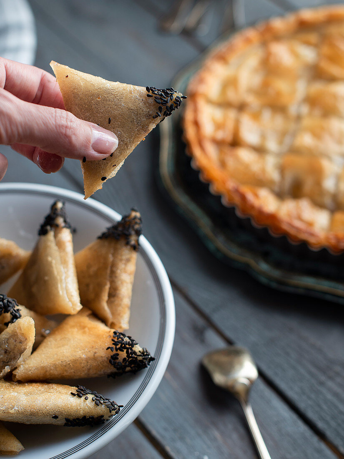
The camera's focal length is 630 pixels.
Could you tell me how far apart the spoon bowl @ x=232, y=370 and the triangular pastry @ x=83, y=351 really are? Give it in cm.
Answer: 12.0
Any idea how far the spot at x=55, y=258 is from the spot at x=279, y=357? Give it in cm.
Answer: 17.3
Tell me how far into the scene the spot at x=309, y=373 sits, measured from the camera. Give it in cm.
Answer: 43.4
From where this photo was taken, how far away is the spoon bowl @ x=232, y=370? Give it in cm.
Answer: 42.1
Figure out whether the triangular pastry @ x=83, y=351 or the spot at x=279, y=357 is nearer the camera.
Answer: triangular pastry @ x=83, y=351
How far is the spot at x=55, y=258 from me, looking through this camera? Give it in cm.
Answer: 37.2
